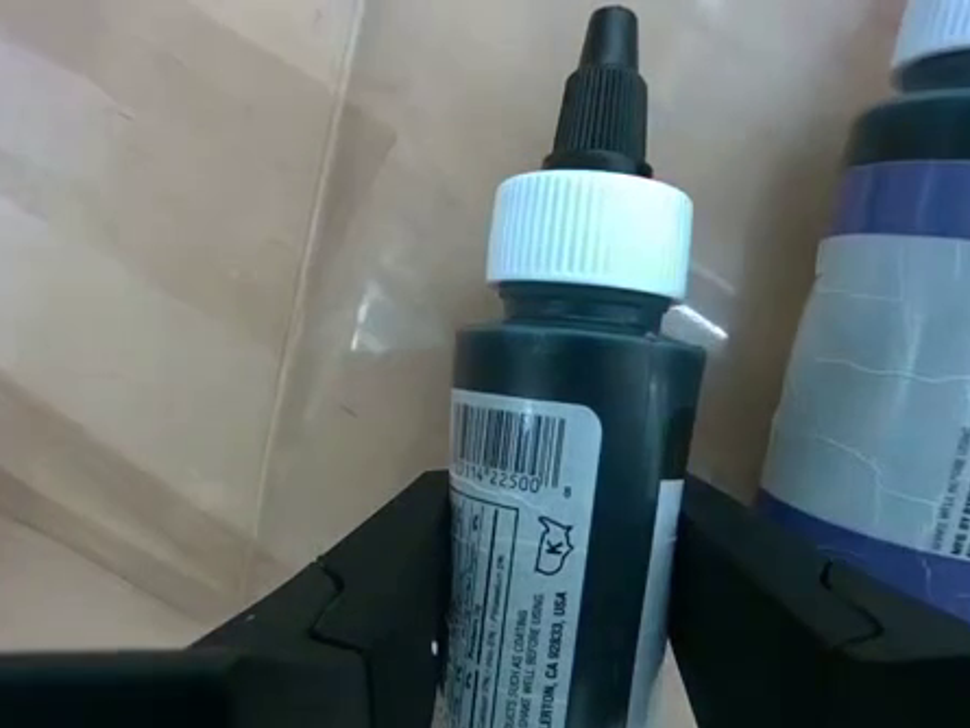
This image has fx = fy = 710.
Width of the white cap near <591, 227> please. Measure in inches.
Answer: 0.5 inches
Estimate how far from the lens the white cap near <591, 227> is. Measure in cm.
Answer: 8.3 centimetres
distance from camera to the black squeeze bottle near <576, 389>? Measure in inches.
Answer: 3.2 inches
